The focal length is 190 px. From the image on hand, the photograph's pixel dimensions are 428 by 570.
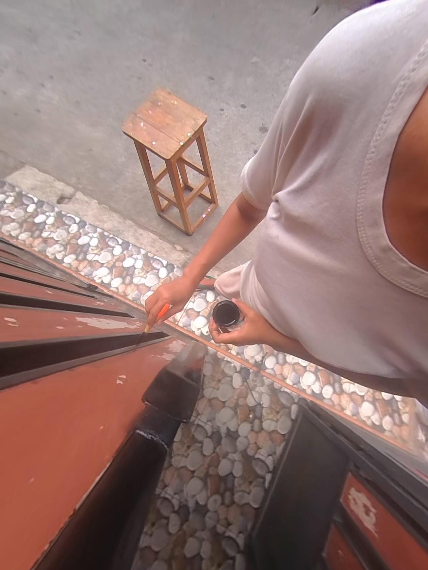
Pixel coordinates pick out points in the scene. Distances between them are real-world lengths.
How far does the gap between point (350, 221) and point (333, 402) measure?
4.779 ft

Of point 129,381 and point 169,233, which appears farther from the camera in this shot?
point 169,233

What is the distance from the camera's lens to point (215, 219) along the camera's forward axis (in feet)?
5.212

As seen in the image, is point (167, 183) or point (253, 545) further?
point (167, 183)

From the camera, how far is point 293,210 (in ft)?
0.677

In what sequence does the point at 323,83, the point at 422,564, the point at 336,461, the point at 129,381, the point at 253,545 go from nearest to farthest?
the point at 323,83 < the point at 129,381 < the point at 422,564 < the point at 336,461 < the point at 253,545

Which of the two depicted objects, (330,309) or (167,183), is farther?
(167,183)

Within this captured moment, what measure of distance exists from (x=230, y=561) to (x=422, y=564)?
1052mm

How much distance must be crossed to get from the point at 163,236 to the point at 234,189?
2.476ft

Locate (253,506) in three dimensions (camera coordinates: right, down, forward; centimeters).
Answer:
(22.0, 124.1, 105.6)

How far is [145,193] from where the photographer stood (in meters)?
1.627

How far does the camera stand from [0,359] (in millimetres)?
191

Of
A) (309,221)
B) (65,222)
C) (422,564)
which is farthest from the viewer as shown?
(65,222)

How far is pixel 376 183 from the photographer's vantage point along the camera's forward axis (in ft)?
0.476

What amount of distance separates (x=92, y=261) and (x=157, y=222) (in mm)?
575

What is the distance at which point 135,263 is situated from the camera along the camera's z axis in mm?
1437

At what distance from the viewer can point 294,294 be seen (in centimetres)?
24.6

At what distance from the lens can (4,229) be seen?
4.692 ft

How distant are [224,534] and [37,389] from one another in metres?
1.556

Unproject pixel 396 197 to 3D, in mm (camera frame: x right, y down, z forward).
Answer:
(136, -66, 141)

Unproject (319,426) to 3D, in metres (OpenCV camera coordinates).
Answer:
(0.529, 0.711, 0.947)

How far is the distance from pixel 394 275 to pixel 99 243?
170.2 centimetres

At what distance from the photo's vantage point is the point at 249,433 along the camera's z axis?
1.134 meters
